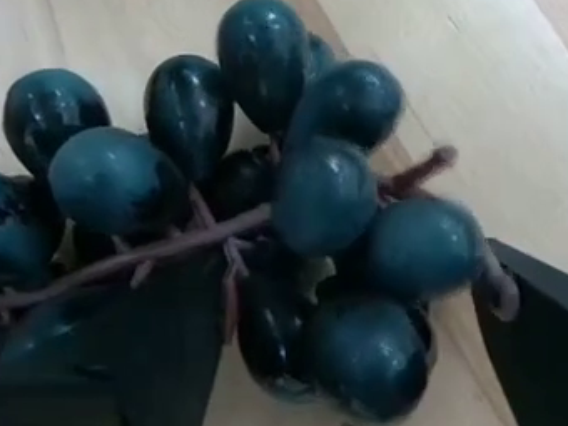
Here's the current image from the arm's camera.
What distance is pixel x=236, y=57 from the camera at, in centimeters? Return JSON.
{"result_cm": 9.9}
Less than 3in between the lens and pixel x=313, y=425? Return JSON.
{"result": false}
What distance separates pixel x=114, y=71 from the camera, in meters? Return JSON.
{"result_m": 0.137}
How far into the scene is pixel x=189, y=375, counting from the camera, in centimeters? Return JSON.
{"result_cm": 8.4}
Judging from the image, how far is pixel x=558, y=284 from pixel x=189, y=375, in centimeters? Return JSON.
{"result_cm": 5.8}
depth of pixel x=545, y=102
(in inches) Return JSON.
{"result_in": 4.7}
